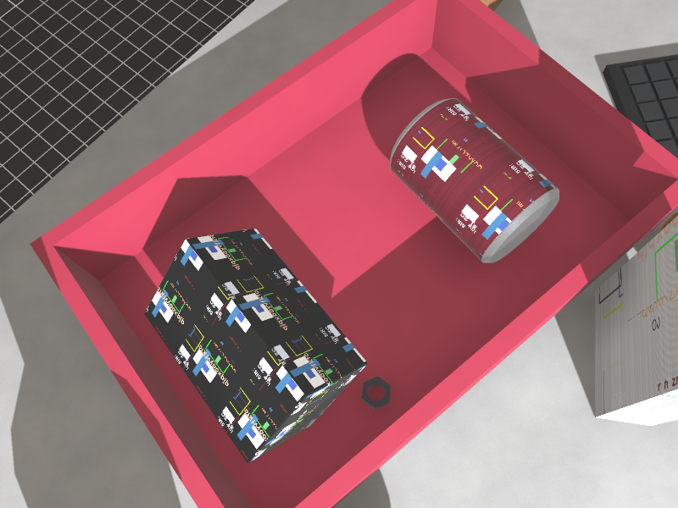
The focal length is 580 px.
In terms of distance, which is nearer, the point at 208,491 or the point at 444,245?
the point at 208,491

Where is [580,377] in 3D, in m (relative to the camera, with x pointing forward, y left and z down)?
(0.418, -0.173, 0.089)

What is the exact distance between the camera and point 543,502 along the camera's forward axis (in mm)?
388

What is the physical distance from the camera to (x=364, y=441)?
16.01 inches

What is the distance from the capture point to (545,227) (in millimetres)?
460

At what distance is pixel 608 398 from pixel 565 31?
33.9 cm

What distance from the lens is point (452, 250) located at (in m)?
0.46

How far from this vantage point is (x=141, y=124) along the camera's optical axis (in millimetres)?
524

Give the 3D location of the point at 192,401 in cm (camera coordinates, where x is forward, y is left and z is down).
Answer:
(42.4, 10.7, 10.8)

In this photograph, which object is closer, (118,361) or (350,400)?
(118,361)

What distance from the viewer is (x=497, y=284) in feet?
1.46

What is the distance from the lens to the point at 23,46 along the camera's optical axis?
5.385 feet

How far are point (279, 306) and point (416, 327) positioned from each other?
119 mm

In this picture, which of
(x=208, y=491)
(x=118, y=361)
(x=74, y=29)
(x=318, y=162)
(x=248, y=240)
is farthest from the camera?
(x=74, y=29)

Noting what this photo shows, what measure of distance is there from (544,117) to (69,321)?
0.41m

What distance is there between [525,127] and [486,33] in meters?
0.09

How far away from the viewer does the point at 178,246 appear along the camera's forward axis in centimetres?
47.3
